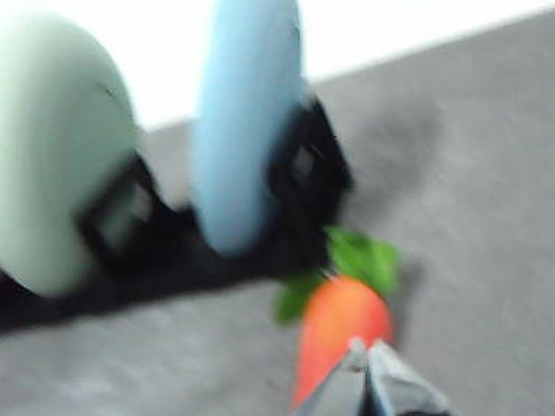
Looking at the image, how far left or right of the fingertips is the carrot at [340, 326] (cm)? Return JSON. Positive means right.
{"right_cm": -1.3}
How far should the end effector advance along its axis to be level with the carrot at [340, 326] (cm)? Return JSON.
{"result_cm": 16.7}
